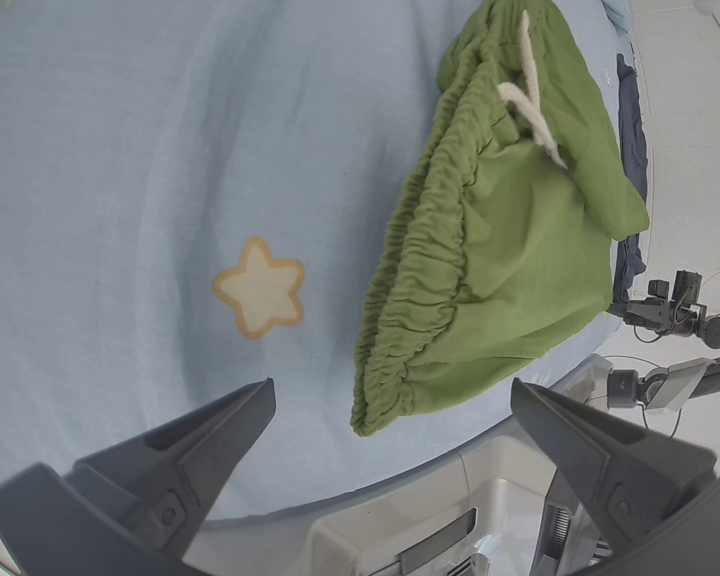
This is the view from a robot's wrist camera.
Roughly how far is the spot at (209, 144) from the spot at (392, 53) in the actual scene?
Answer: 9.4 cm
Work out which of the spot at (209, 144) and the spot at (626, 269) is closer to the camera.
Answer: the spot at (209, 144)
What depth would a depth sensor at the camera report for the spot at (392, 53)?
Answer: 9.3 cm
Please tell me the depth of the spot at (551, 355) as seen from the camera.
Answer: 25.8 cm
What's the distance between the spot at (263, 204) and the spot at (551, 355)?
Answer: 33.8 cm
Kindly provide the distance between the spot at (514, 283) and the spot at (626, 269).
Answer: 56.0 cm
